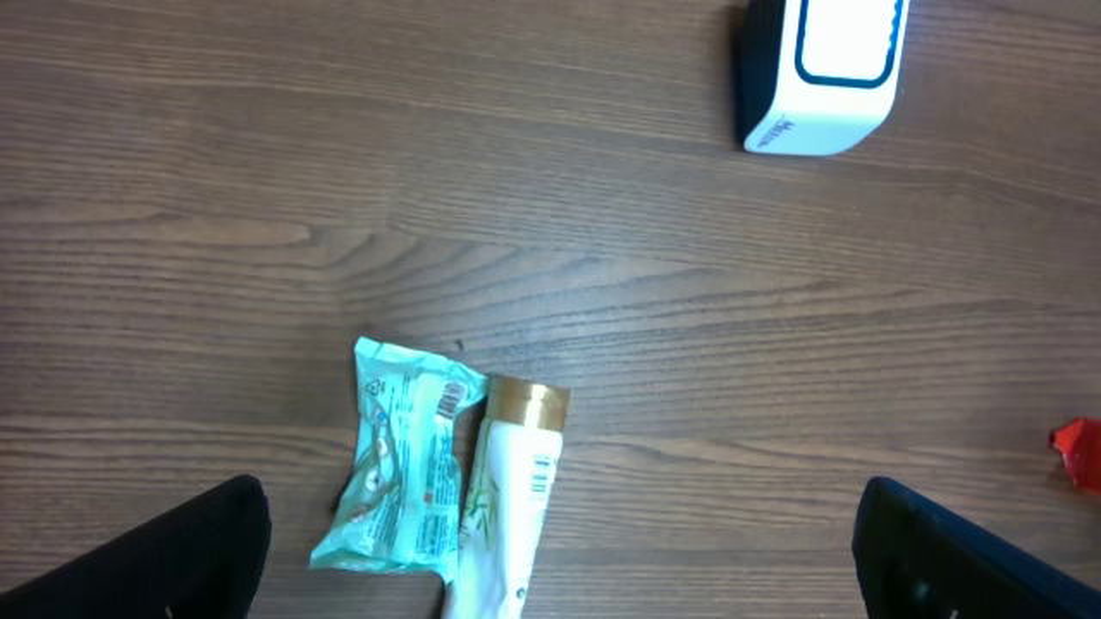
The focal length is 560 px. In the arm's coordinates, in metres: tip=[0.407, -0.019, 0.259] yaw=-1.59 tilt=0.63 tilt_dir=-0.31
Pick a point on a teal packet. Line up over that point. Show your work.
Teal packet: at (391, 535)
Going straight down, the gripper lands at: (464, 421)
Offset right in the image: about -0.039 m
Offset up in the image: about -0.060 m
Image right, in the arm's axes = (cos(yaw), sin(yaw)) = (cos(-1.59), sin(-1.59)) = (-0.019, -1.000)
Image up, in the arm's axes = (-sin(yaw), cos(yaw)) = (1.000, -0.019)
Move = offset right * image right + offset up * image up = -0.039 * (-0.019, -1.000) + (-0.060) * (1.000, -0.019) = (-0.059, 0.040) m
New position = tip + move = (0.407, -0.019) + (-0.059, 0.040) = (0.348, 0.021) m
Distance to move = sqrt((-0.059)^2 + 0.040^2) = 0.071 m
Lined up already (within 0.02 m)? 0.071 >= 0.02, so no
